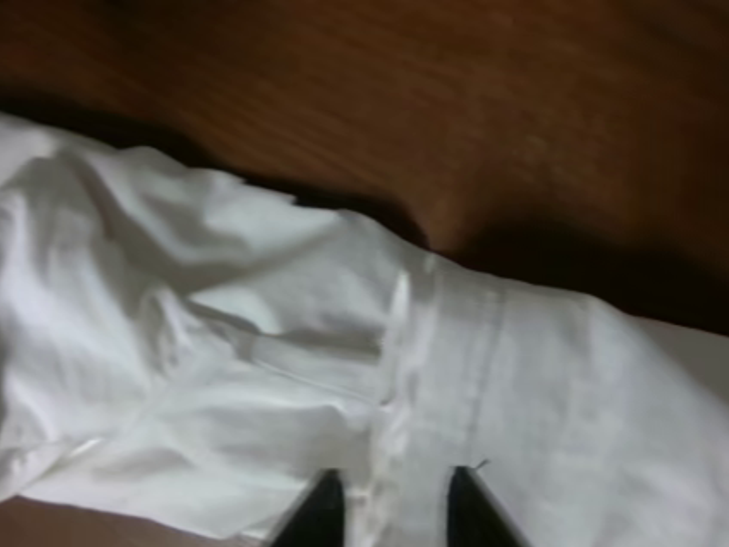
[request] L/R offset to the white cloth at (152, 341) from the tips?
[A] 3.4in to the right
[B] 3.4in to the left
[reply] B
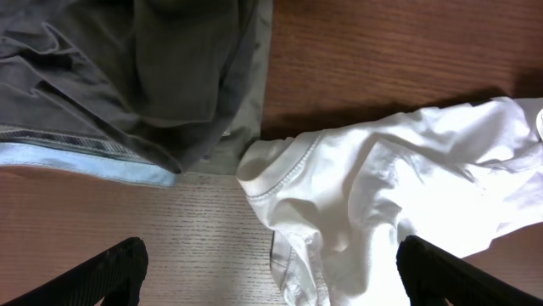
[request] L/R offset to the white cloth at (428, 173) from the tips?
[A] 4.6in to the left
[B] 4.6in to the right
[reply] B
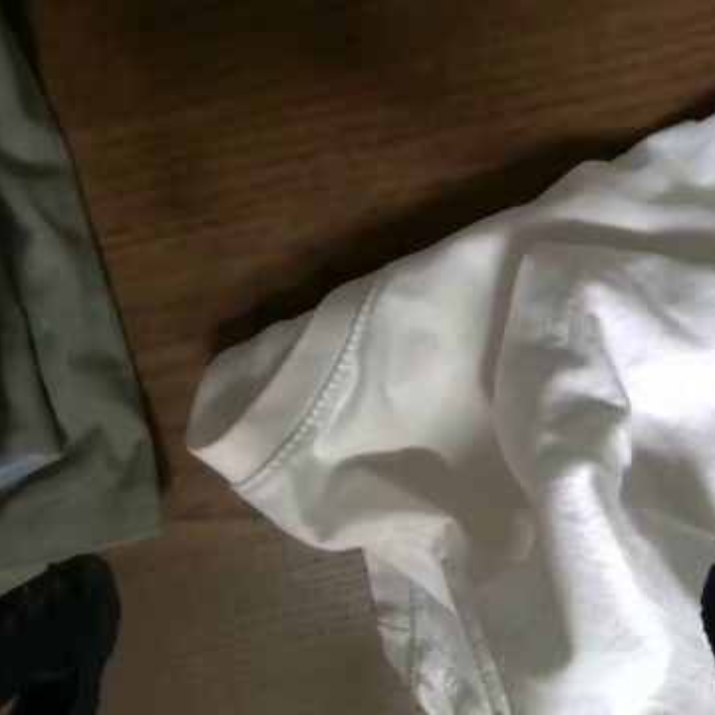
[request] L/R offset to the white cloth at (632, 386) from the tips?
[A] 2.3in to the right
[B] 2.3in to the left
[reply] A
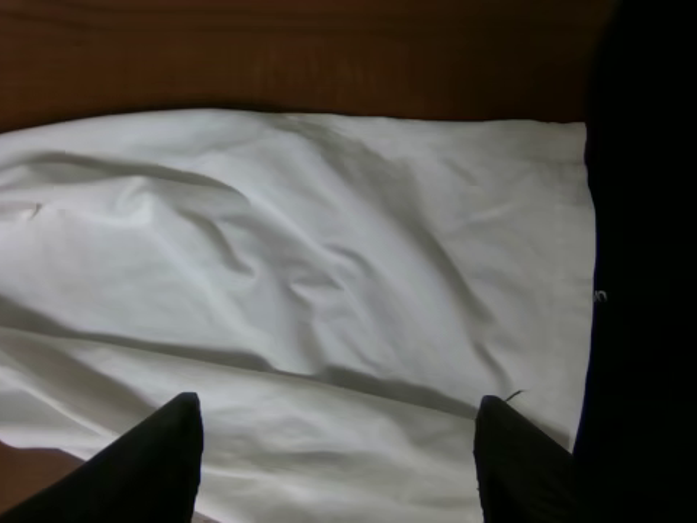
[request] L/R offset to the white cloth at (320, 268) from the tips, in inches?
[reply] 0.5in to the left
